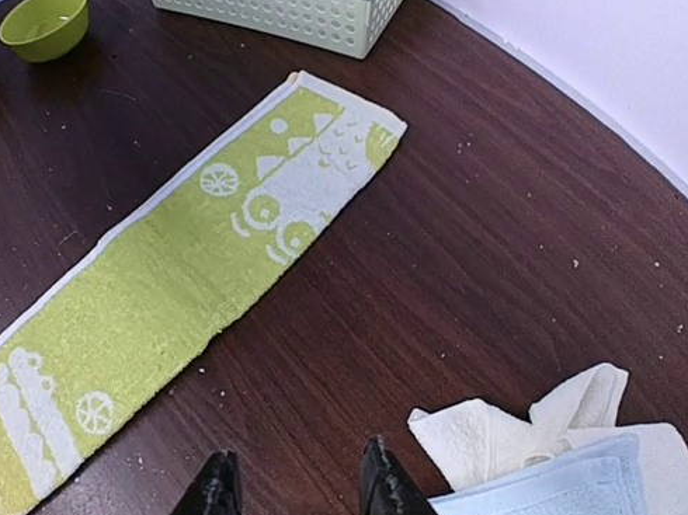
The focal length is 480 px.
How much do the fingers need to go left or right to get in line with the cream towel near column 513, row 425 in mm? 134 mm to the right
By how much should the gripper move forward to bring its tips level with the cream towel in mm? 120 mm
